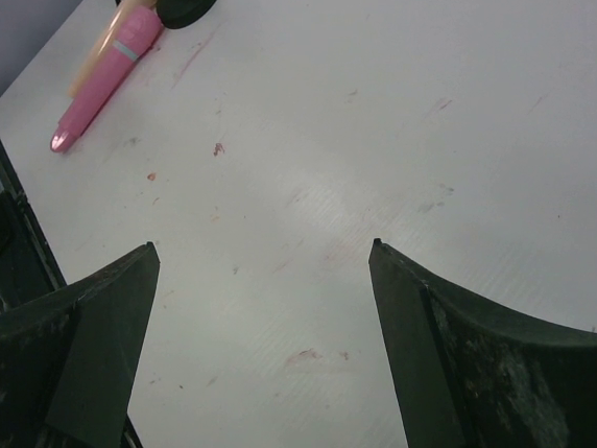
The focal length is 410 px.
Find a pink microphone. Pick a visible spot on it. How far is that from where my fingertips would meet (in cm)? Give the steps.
Where the fingertips would meet: pixel (263, 254), depth ≈ 14.9 cm
Pink microphone: pixel (142, 27), depth ≈ 55.6 cm
Forward = object depth - fingertip depth = 55.6 - 14.9 = 40.7 cm
Right of the fingertips ≈ -18.3 cm
Down from the fingertips ≈ -25.4 cm
Straight-line distance = sqrt(forward^2 + right^2 + down^2) = sqrt(40.7^2 + (-18.3)^2 + (-25.4)^2) = 51.3 cm
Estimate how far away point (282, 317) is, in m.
0.33
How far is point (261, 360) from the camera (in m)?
0.33
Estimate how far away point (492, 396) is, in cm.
6.5
